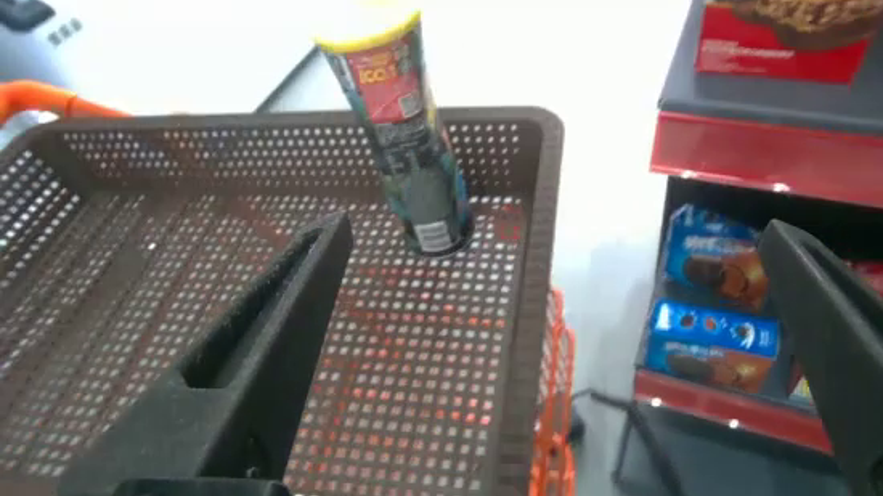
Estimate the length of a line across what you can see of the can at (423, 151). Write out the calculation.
Real size ≈ 19.7 cm
Endpoints: (358, 5), (465, 243)
Size in the image = sqrt((465 - 358)^2 + (243 - 5)^2) = 261 px
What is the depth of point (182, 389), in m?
0.077
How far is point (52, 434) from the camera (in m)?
0.409
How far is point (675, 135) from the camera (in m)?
0.342
